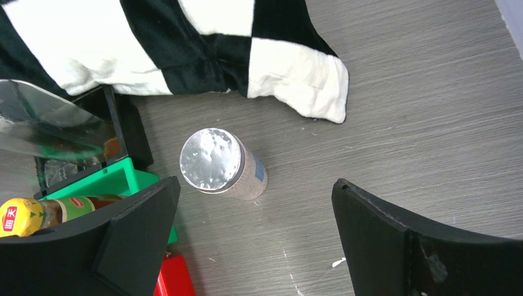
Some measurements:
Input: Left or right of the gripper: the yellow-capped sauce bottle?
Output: Left.
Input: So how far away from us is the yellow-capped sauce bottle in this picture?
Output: About 0.202 m.
